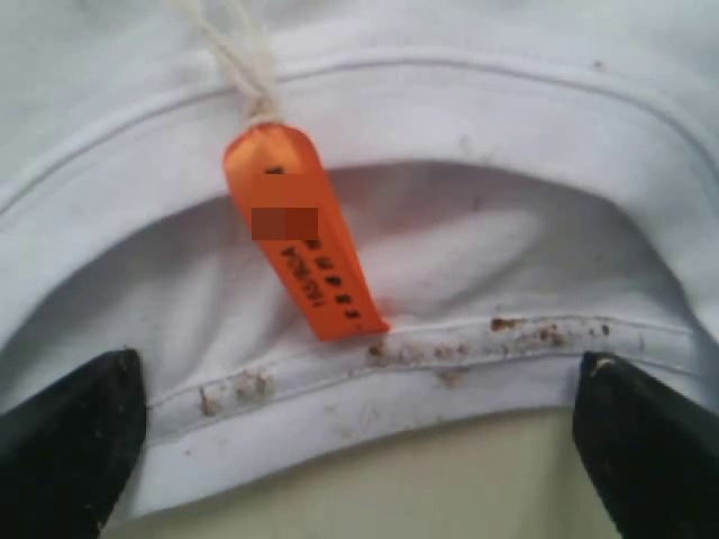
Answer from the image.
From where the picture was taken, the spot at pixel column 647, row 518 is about 94 millimeters away.
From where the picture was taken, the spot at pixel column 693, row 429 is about 85 millimeters away.
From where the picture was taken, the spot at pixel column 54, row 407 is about 90 millimeters away.
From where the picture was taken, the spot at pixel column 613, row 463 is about 104 millimeters away.
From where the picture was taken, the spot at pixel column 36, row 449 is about 83 millimeters away.
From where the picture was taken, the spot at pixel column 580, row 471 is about 128 millimeters away.
